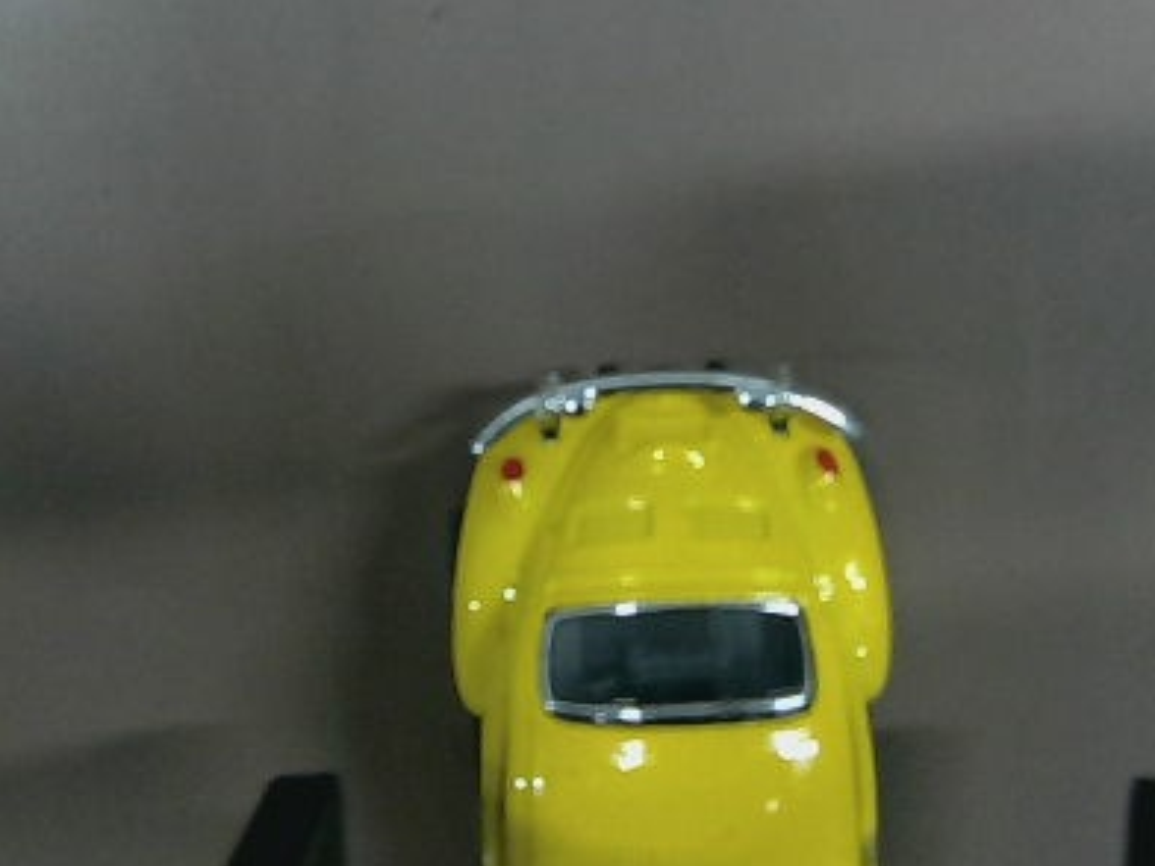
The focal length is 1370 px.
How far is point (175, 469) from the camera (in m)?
0.161
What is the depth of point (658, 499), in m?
0.135
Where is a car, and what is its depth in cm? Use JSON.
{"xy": [673, 605], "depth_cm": 13.1}
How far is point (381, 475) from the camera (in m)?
0.161
